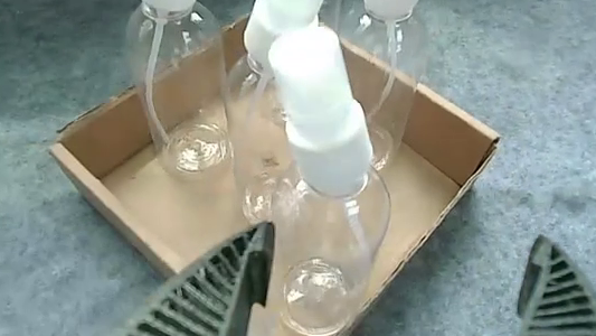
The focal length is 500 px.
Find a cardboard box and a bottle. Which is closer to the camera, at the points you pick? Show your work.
Cardboard box: at (173, 220), depth: about 25.6 cm
Bottle: at (176, 52), depth: about 21.3 cm
Comparison: 21.3 < 25.6
Closer to the camera: bottle
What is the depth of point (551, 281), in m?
0.100
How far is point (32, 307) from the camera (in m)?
0.228
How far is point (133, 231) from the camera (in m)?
0.208
